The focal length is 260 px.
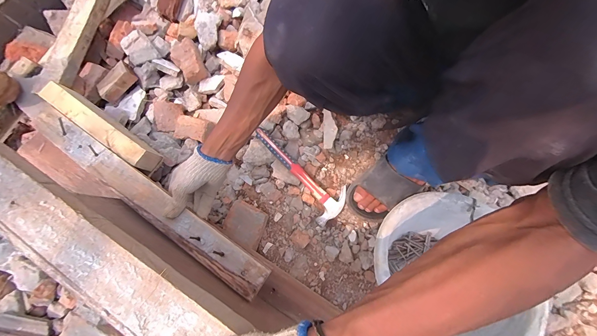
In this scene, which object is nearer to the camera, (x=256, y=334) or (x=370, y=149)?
(x=256, y=334)

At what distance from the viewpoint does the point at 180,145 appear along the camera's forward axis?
0.67m

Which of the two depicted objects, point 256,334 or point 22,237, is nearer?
point 256,334

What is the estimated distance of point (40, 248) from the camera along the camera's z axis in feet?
0.86

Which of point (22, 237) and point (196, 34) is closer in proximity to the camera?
point (22, 237)

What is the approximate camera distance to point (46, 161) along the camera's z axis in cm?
57.0

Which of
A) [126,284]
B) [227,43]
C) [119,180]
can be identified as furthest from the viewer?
[227,43]

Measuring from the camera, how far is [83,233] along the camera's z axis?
26.0cm

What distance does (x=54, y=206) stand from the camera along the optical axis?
0.27 m

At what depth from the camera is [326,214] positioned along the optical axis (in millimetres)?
574

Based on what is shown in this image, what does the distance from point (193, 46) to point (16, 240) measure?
569 millimetres

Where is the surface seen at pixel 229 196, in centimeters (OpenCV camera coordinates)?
(-15.8, 6.4, 60.3)

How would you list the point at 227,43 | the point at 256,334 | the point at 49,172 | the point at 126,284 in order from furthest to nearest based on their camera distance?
the point at 227,43 → the point at 49,172 → the point at 126,284 → the point at 256,334

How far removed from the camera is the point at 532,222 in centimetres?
19.9

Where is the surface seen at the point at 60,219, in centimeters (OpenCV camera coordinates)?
(-23.8, 5.1, 26.4)

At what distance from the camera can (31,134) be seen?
0.60 m

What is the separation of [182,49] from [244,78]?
379 mm

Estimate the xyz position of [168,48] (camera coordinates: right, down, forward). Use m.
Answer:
(-0.351, -0.322, 0.715)

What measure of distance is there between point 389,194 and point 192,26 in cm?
66.1

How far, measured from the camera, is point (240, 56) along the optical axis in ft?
2.24

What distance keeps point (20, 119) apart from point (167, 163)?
39.3 cm

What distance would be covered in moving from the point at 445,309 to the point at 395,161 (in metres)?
0.36

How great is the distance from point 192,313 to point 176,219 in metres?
0.25
